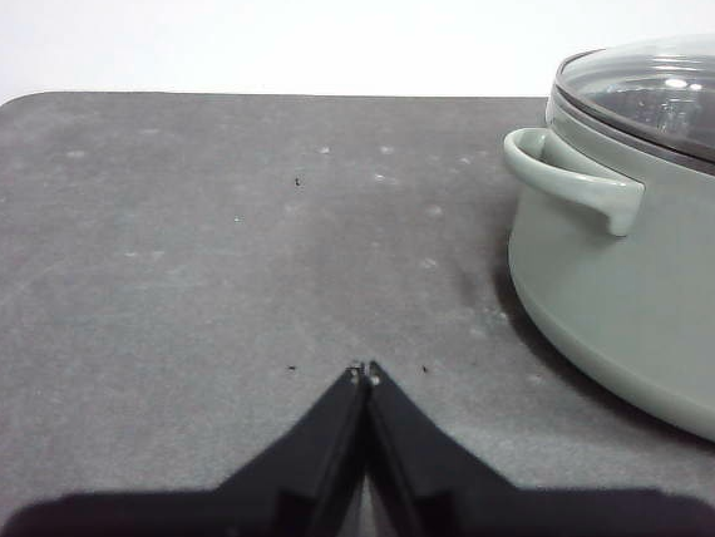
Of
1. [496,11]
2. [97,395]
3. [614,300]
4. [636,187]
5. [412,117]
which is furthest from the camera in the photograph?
[496,11]

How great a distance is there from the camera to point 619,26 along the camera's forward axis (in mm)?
762

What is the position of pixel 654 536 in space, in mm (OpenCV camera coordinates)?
(27, 25, 52)

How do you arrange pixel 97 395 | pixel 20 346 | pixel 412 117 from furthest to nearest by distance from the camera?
1. pixel 412 117
2. pixel 20 346
3. pixel 97 395

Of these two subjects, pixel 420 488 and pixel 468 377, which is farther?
pixel 468 377

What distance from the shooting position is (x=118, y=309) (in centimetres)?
35.0

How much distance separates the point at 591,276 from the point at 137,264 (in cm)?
28.9

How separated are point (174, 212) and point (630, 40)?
66.2 centimetres

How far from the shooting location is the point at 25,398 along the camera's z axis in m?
0.287

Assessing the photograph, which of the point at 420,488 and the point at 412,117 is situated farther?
the point at 412,117

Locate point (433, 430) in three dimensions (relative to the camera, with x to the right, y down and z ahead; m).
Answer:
(0.013, 0.028, 0.097)

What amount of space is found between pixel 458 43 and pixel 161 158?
16.87 inches

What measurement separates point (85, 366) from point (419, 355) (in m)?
0.180

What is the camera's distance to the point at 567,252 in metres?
0.277

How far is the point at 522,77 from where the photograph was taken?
2.598 ft

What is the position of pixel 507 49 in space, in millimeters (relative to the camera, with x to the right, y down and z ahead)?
(202, -295, 767)

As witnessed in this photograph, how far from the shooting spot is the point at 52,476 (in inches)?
9.85

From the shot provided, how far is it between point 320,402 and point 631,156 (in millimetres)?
187

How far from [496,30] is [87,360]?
2.160 ft

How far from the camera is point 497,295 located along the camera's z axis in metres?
0.374

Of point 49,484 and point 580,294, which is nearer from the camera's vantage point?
point 49,484

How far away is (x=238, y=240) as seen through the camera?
0.425 metres

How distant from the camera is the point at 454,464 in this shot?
0.279 feet
